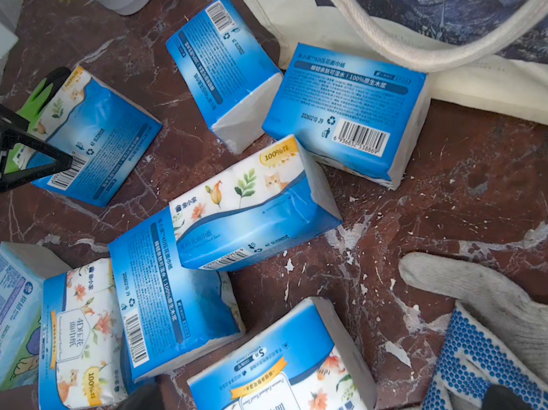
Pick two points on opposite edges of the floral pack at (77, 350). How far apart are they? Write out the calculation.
Physical size ≈ 12.8 cm
Edges: (65, 273), (87, 407)
Size in the image = √((87 - 65)² + (407 - 273)²) = 136 px
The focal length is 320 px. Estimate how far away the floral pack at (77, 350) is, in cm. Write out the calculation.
Distance = focal length × physical size / size in the image = 320 × 12.8 / 136 = 30.1 cm
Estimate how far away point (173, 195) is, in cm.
41.4
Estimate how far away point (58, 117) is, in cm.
37.1
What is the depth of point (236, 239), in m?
0.273
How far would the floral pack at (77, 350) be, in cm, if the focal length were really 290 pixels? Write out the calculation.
Distance = focal length × physical size / size in the image = 290 × 12.8 / 136 = 27.3 cm
